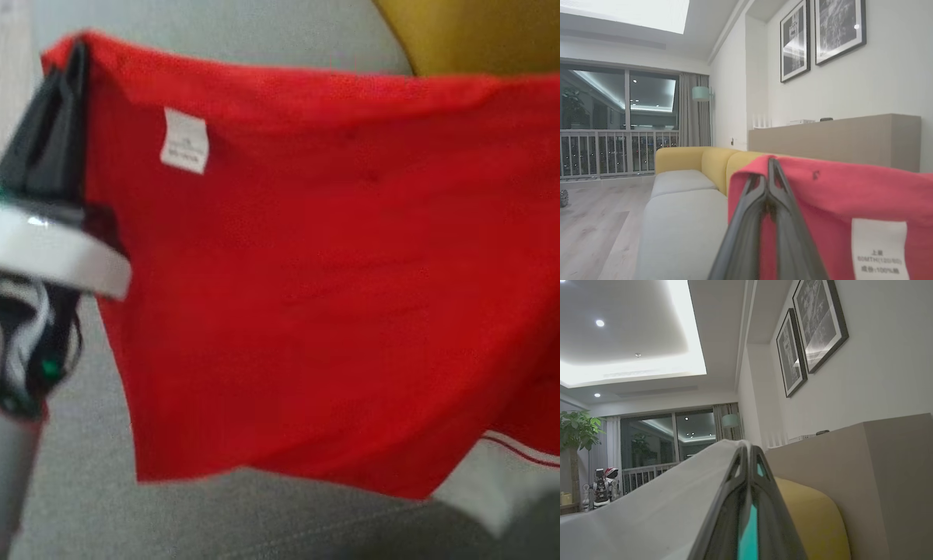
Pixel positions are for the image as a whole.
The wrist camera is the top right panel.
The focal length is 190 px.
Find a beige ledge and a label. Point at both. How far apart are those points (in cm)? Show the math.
Beige ledge: pixel (838, 136), depth ≈ 101.0 cm
Label: pixel (880, 248), depth ≈ 9.6 cm
Gap in the image plane ≈ 35.1 cm
Depth gap = 101.0 - 9.6 = 91.4 cm
Straight-line distance = sqrt(gap in the image plane^2 + depth gap^2) = sqrt(35.1^2 + 91.4^2) = 97.9 cm
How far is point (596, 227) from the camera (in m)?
1.663
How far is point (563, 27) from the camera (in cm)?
254.8
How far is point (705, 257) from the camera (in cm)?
67.8
